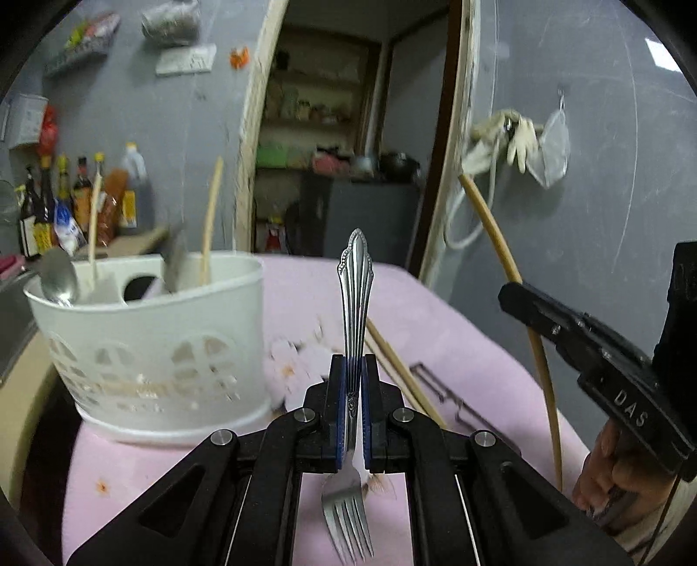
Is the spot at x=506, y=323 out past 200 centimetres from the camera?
No.
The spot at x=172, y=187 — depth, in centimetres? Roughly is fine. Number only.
59
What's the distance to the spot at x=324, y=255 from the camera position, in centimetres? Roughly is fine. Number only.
124
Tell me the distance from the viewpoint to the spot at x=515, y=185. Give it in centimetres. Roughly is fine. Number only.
73
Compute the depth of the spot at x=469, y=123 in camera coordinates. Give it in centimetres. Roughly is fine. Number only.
77
